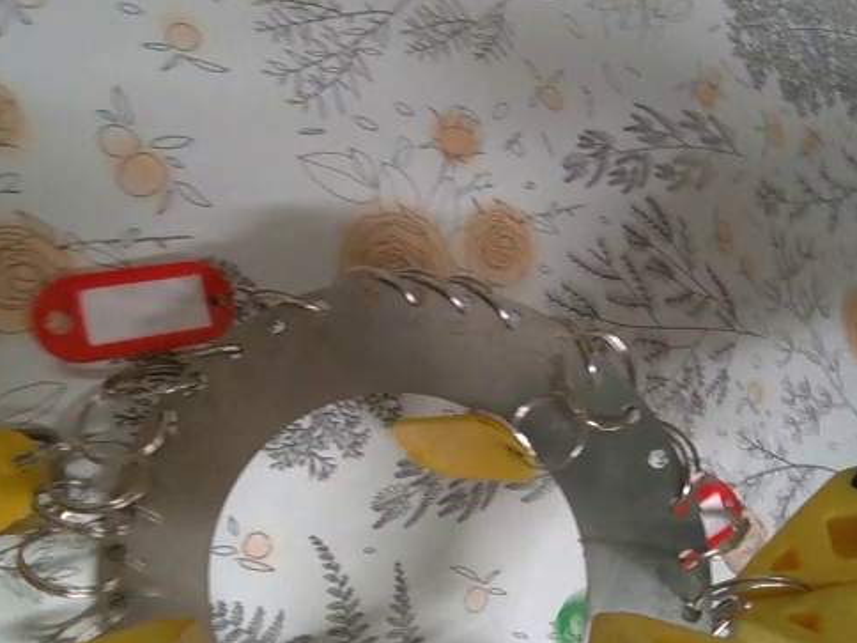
Prompt: As the camera sees it, on which side, right or left, is the red tag at 135,309 free to be touched without a sideways swipe also catching the flat grey metal disc?
A) left B) right
Response: A

Prompt: Wiping the photo from its right edge toward its left edge, which gets reached sooner, the flat grey metal disc or the red tag at 135,309?
A) the red tag B) the flat grey metal disc
Response: B

